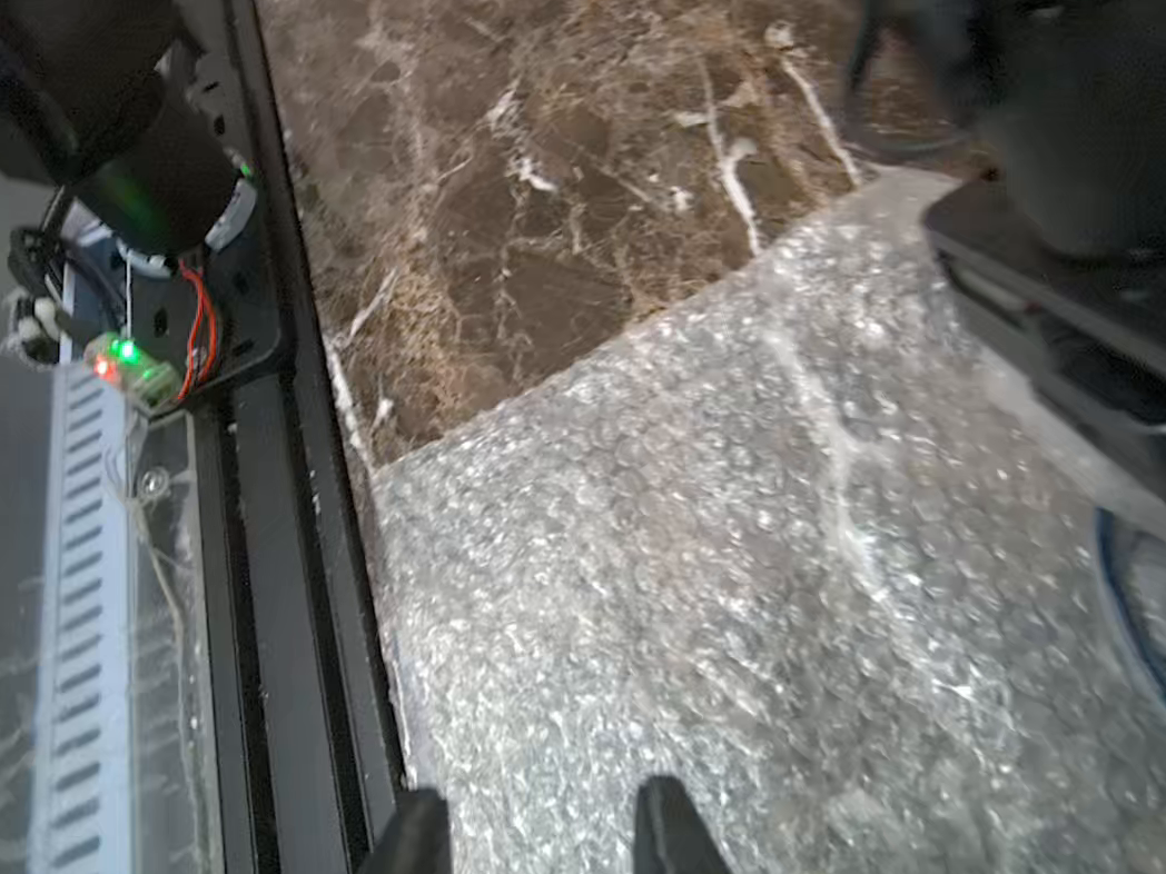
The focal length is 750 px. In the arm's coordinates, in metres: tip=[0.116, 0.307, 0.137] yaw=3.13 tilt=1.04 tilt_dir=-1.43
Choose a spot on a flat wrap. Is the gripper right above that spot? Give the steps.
Flat wrap: at (747, 542)
Spot straight below the gripper: (663, 857)
Gap right in the image ≈ 0.033 m
Gap up in the image ≈ 0.078 m
Image right, in the arm's axes = (cos(yaw), sin(yaw)) = (cos(3.13), sin(3.13)) = (-1.000, 0.012)
Image up, in the arm's axes = (-sin(yaw), cos(yaw)) = (-0.012, -1.000)
Move = gap right · image right + gap up · image up = 0.033 · (-1.000, 0.012) + 0.078 · (-0.012, -1.000) = (-0.034, -0.078) m
Goal = tip + move = (0.116, 0.307) + (-0.034, -0.078) = (0.082, 0.229) m
Distance to move = √((-0.034)² + (-0.078)²) = 0.085 m
Lined up (within 0.02 m)? 0.085 ≥ 0.02, so no
